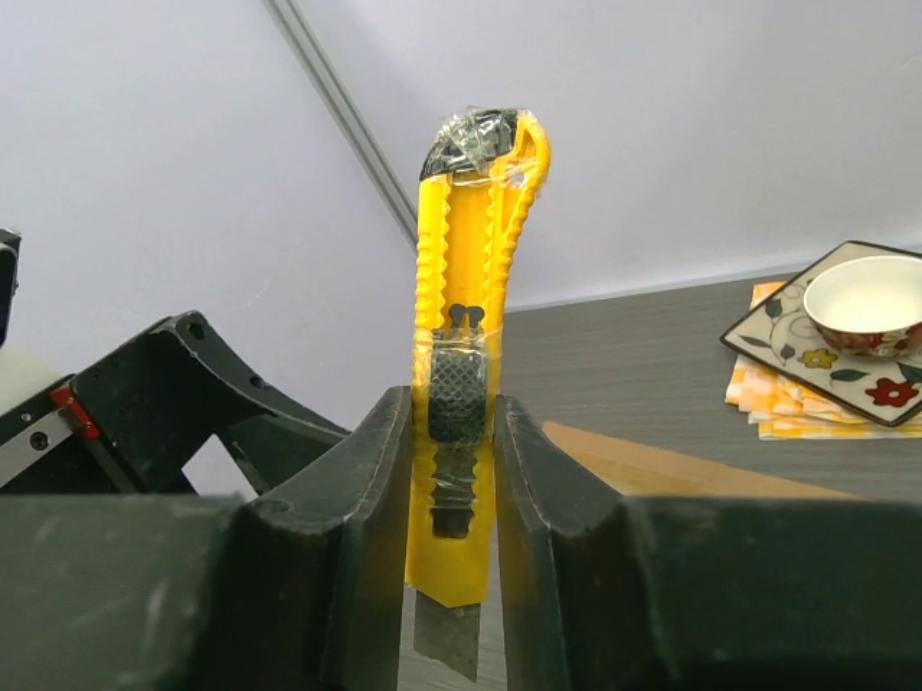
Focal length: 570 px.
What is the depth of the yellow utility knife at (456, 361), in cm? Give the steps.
Real span: about 12.6 cm
Opposite edges: (423, 593), (494, 109)
Span in pixels = sqrt((494 - 423)^2 + (593 - 109)^2) = 489 px
Distance = focal length * real span / span in pixels = 570 * 12.6 / 489 = 14.7 cm
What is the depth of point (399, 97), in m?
0.82
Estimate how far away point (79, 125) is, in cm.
57.2
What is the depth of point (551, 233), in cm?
88.3
